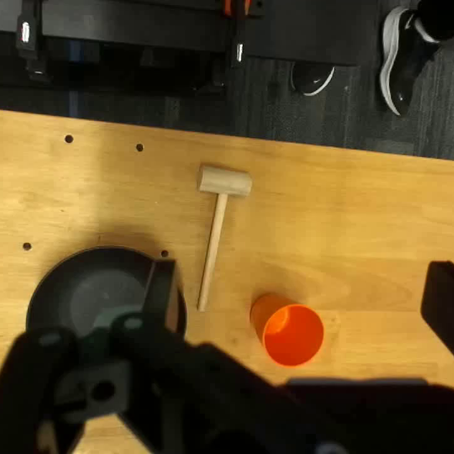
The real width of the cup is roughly 3.3 in.
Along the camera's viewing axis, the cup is 24.4 in out.
